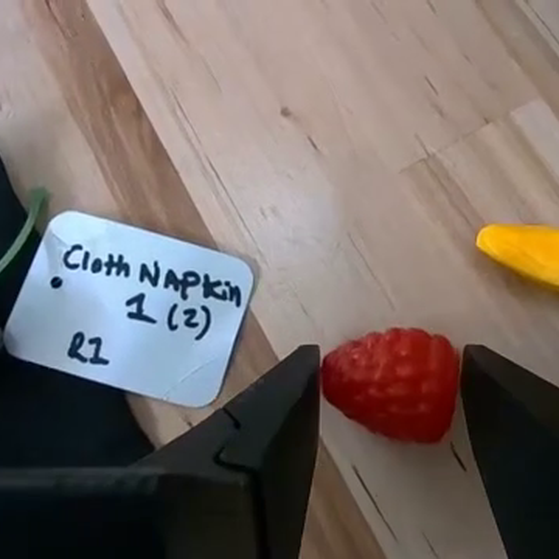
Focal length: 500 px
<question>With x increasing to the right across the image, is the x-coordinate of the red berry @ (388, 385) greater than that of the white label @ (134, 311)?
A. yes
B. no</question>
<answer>A</answer>
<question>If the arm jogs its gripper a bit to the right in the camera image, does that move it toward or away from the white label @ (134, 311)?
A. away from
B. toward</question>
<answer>A</answer>
